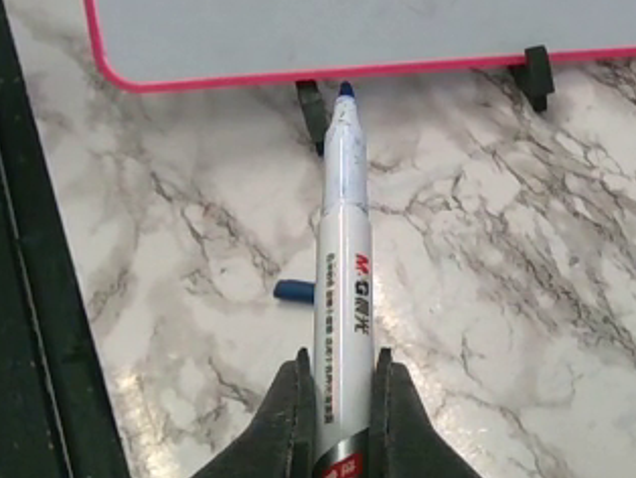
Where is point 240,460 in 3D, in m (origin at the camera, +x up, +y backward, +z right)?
(-0.026, -0.094, -0.009)

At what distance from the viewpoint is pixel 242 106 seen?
0.566 meters

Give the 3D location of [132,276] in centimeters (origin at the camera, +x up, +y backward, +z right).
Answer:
(-2.4, -50.2, -11.4)

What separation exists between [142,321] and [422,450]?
0.405m

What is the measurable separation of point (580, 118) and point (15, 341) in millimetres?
379

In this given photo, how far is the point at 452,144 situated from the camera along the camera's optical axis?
0.513 metres

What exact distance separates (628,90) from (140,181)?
32.9 cm

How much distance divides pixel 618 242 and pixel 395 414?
380mm

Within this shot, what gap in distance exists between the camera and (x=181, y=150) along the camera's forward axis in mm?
553

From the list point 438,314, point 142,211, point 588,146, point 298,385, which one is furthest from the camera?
point 142,211

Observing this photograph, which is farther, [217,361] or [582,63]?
[582,63]

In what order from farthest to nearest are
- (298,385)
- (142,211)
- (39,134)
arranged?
(39,134) > (142,211) > (298,385)

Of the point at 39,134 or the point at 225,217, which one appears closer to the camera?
the point at 225,217

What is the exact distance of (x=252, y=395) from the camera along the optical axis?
44.1 centimetres

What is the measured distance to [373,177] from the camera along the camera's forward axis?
510 millimetres

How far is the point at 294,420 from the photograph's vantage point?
0.356ft

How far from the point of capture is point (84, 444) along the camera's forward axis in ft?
1.479

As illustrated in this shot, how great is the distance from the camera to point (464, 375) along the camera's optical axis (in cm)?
42.3

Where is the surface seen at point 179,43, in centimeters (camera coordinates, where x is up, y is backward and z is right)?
(11.7, -49.1, -8.2)

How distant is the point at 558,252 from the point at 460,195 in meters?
0.071

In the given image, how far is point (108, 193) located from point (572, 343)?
31.5 centimetres

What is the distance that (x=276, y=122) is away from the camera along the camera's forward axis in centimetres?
55.2

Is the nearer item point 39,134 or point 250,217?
point 250,217
